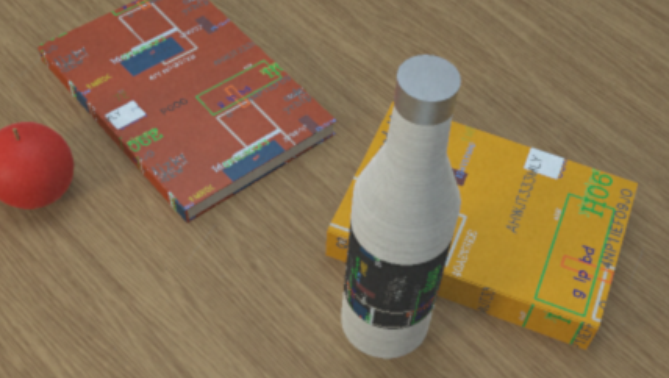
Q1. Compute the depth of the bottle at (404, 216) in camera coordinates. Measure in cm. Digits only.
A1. 47.4

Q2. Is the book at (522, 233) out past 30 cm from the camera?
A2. Yep

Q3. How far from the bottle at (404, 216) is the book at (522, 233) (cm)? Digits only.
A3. 17.5

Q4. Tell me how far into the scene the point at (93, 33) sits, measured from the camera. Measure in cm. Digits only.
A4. 74.0

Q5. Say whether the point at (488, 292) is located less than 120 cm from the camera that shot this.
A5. Yep

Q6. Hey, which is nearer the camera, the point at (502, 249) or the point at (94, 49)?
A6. point at (502, 249)

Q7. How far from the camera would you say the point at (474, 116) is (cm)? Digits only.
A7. 72.7

